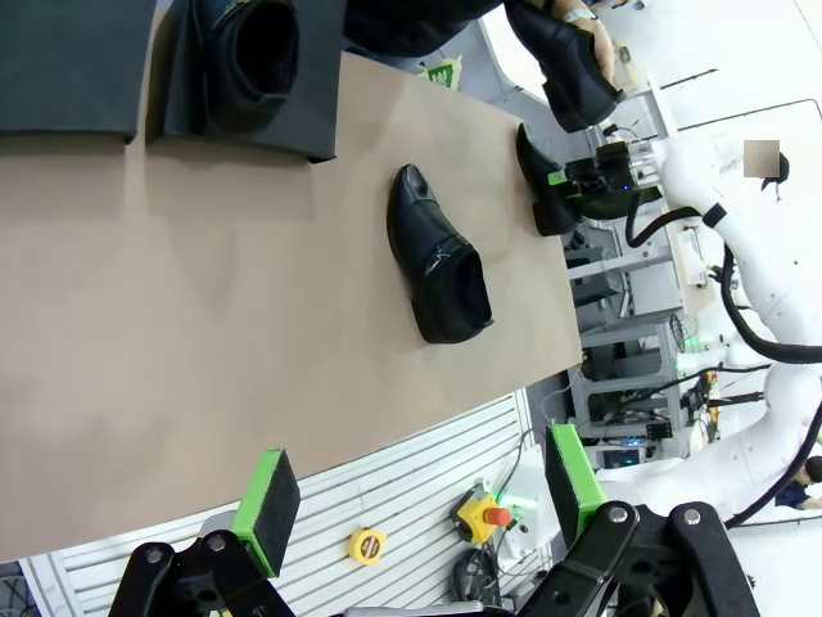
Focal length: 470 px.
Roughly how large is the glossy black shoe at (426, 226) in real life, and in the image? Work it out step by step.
Actual size ≈ 26.9 cm
Edges: (405, 166), (465, 339)
Size in pixels = √((465 − 405)² + (339 − 166)²) = 183 px
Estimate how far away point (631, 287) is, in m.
3.581
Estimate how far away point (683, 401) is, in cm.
228.8
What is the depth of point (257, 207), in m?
0.517
